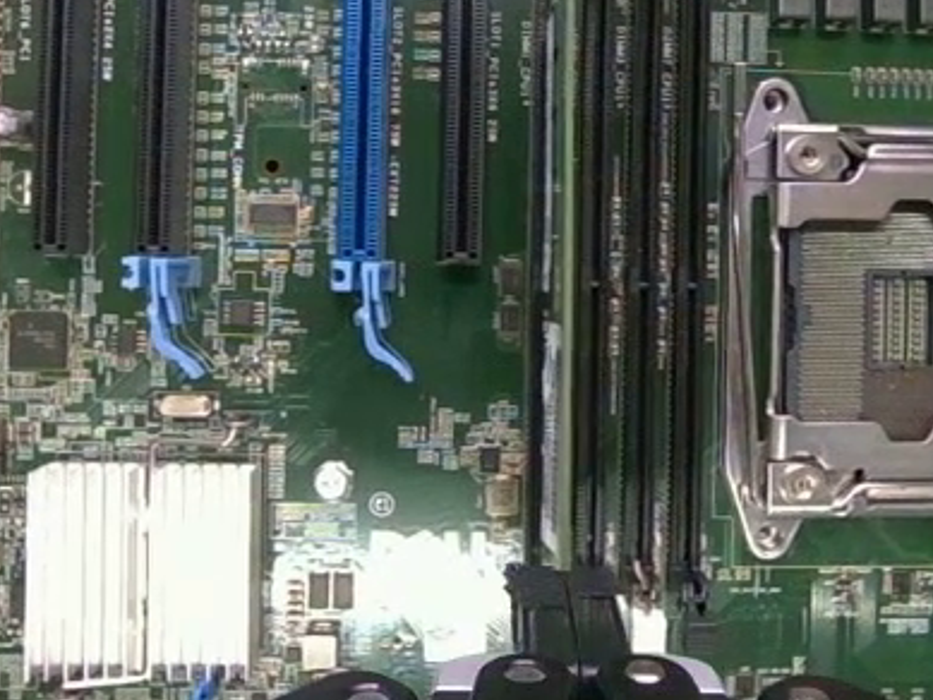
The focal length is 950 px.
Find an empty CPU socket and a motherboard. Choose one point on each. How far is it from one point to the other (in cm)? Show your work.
Empty CPU socket: pixel (905, 310), depth: about 20.7 cm
Motherboard: pixel (284, 427), depth: about 20.0 cm
Difference in the image plane: about 13.7 cm
Depth difference = 20.7 - 20.0 = 0.7 cm
Straight-line distance = sqrt(difference in the image plane^2 + depth difference^2) = sqrt(13.7^2 + 0.7^2) = 13.7 cm
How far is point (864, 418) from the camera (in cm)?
20.5
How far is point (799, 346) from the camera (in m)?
0.204
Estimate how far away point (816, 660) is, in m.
0.206
